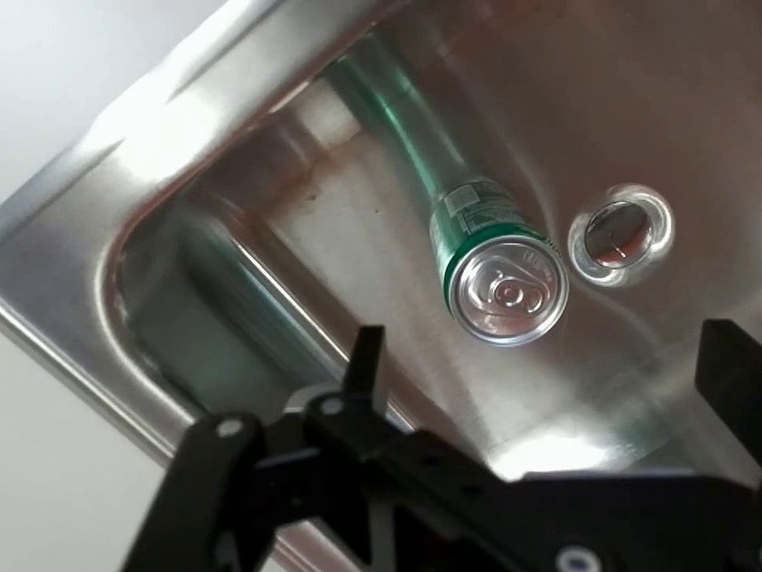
- width of the drain at pixel [623, 229] (millimeters)?
- 65 millimeters wide.
- How far is the drain at pixel [623, 229] from where the picture was taken (millimeters)?
- The camera is 351 millimeters from the drain at pixel [623, 229].
